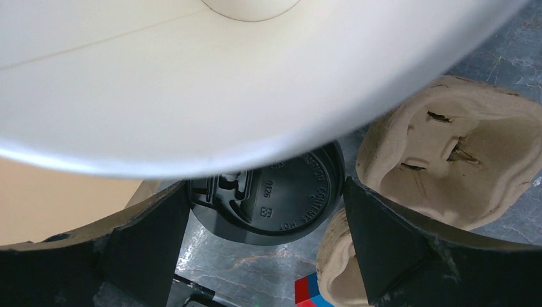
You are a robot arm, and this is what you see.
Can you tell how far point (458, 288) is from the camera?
61 mm
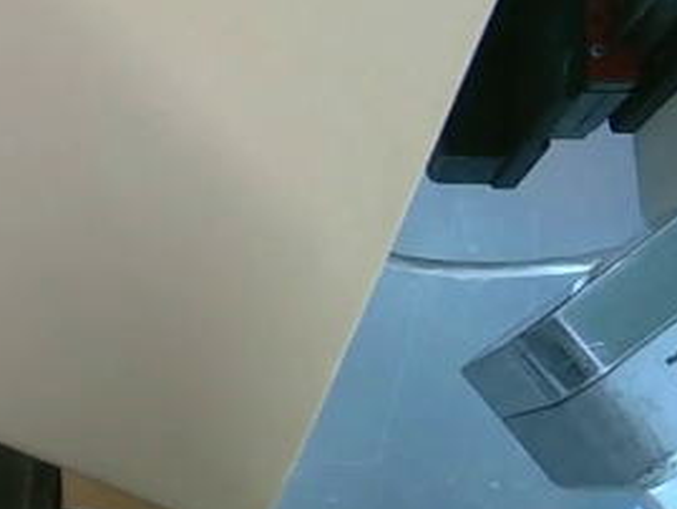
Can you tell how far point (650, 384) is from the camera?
139 mm
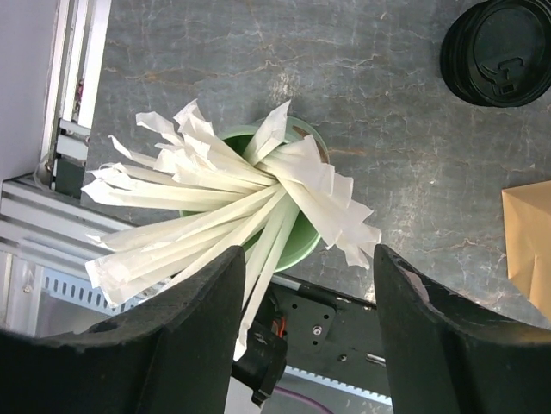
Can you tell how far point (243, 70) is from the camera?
385 mm
